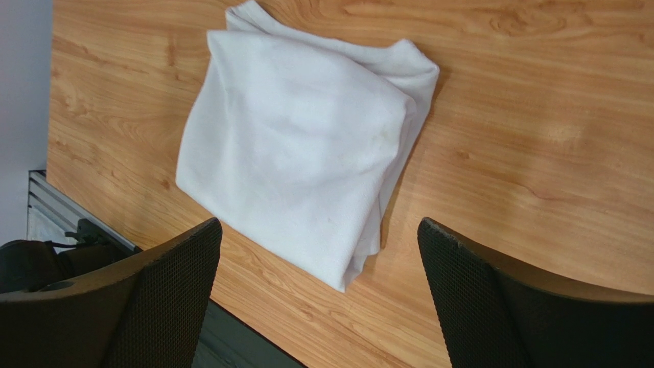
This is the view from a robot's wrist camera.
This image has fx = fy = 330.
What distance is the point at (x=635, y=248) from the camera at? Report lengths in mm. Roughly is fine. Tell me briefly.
Close to 211 mm.
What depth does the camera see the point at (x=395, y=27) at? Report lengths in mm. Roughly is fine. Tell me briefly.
Its depth is about 274 mm.
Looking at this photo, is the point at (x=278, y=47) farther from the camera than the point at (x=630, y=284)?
yep
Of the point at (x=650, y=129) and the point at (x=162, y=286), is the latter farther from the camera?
nope
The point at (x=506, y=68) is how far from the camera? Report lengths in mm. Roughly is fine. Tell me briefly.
About 237 mm.
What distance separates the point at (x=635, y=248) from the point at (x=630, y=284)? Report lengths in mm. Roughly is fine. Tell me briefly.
Approximately 24 mm.
